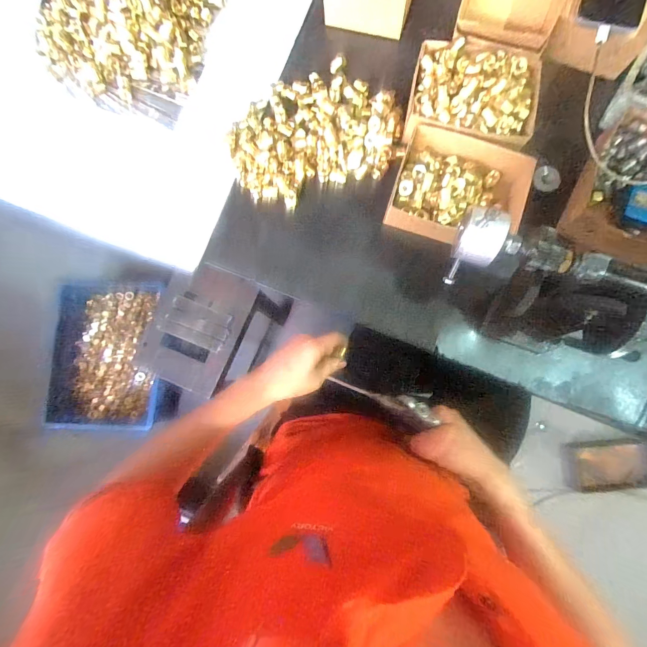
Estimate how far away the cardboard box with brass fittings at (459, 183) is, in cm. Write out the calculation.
Opposite edges: (396, 173), (523, 213)
Actual size ≈ 17.2 cm
Size in the image = √((523 - 396)² + (213 - 173)²) = 133 px
Focal length ≈ 330 px
Depth = focal length · actual size / size in the image = 330 · 17.2 / 133 = 42.7 cm
